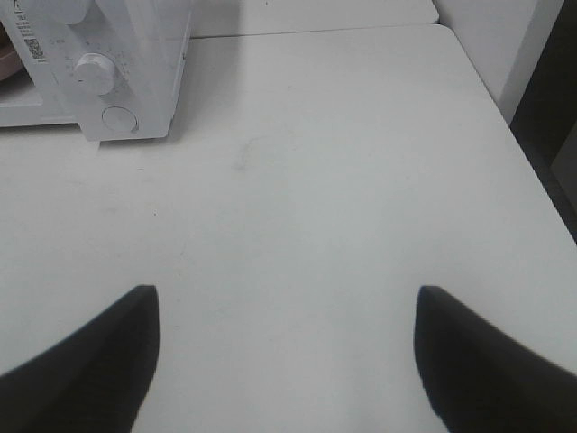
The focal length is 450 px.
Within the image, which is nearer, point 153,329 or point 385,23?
point 153,329

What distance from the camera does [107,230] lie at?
453 mm

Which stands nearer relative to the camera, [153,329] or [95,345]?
[95,345]

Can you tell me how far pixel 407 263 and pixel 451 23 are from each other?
445mm

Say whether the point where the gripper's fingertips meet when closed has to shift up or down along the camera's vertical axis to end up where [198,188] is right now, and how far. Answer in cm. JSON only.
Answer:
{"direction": "up", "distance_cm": 4.3}

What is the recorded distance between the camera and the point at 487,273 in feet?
1.316

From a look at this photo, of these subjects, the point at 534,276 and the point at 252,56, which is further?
the point at 252,56

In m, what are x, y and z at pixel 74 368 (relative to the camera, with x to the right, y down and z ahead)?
(-0.036, 0.028, 0.076)

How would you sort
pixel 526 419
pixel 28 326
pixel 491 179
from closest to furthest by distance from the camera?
pixel 526 419
pixel 28 326
pixel 491 179

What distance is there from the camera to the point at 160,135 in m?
0.518

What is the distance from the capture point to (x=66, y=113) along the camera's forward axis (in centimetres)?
49.0

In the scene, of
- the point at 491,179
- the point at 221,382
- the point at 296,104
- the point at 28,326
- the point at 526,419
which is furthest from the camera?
the point at 296,104

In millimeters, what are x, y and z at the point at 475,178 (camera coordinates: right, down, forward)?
(197, -22, 479)

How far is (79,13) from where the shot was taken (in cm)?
39.0

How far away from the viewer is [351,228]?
440 millimetres

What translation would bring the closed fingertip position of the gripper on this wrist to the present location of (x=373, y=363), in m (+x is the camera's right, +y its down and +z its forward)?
(0.066, 0.096, 0.231)

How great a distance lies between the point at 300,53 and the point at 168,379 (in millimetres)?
474

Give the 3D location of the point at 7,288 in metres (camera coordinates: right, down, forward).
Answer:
(-0.256, 0.081, 0.414)

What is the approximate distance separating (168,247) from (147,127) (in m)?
0.152

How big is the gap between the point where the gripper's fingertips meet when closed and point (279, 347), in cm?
25.8

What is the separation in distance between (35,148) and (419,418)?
0.498m

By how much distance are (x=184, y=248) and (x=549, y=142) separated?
1.488 metres

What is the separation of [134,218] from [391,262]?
259mm

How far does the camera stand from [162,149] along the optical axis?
53.1 cm

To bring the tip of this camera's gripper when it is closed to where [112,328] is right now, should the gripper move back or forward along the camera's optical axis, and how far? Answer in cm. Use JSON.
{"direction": "back", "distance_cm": 3.0}

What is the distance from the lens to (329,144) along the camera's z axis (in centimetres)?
52.2

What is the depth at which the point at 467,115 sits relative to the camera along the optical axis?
0.550m
